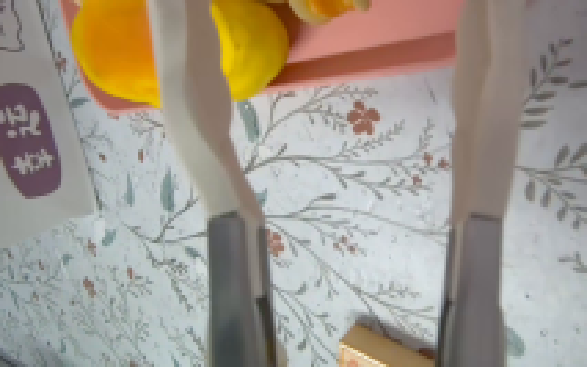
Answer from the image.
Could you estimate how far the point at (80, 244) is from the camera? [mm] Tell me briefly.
Around 386 millimetres.
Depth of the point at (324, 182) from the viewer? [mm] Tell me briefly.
Close to 190 millimetres.
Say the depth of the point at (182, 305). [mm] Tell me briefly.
Roughly 305 millimetres from the viewpoint.
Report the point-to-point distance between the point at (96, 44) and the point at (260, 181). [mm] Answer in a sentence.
That's roughly 95 millimetres.
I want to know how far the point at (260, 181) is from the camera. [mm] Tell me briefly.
Estimated at 219 millimetres.
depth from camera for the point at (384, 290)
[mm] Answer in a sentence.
It's 184 millimetres away.
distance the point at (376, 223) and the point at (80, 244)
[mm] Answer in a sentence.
My estimate is 299 millimetres.
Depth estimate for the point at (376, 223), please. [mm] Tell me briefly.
177 millimetres.
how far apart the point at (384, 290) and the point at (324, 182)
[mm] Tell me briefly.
approx 53 millimetres
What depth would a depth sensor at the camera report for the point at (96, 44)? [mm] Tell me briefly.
About 202 millimetres.
